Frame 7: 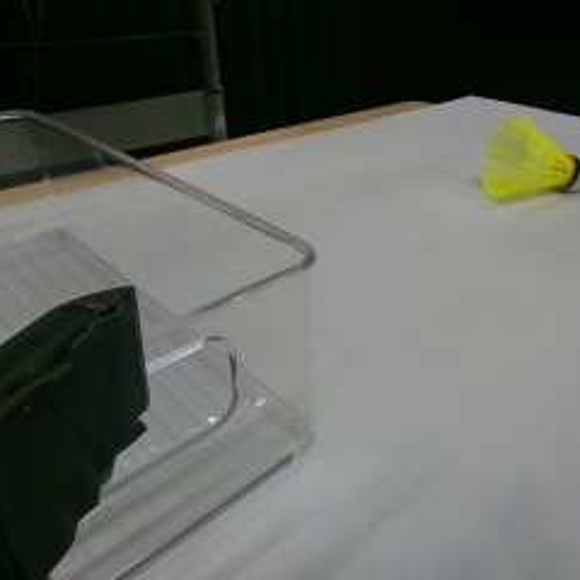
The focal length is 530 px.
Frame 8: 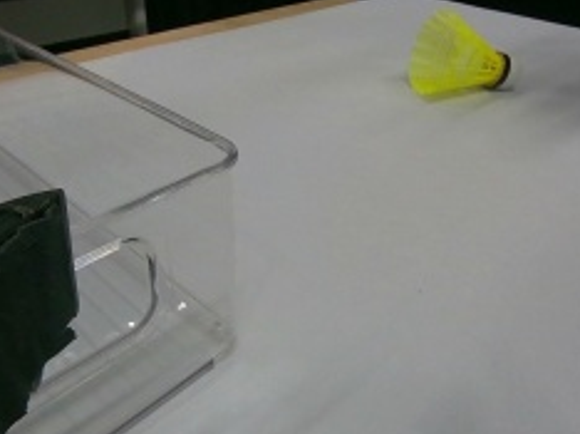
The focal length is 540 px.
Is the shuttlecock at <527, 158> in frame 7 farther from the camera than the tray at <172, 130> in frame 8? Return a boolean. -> True
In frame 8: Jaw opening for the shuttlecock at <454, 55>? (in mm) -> About 73 mm.
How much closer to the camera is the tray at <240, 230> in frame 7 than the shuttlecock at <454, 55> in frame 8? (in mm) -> 212 mm.
